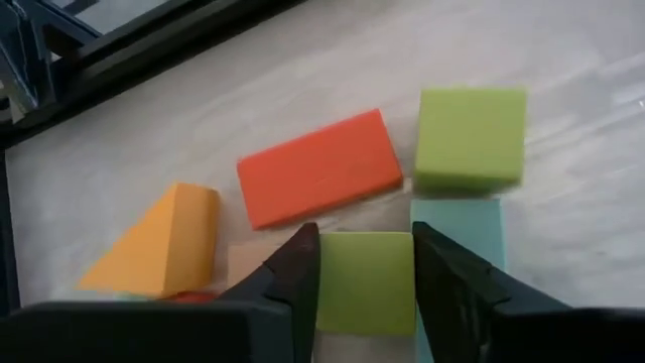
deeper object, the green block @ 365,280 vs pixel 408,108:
Pixel 408,108.
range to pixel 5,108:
7 inches.
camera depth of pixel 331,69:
6 inches.
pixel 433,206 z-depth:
4 inches.
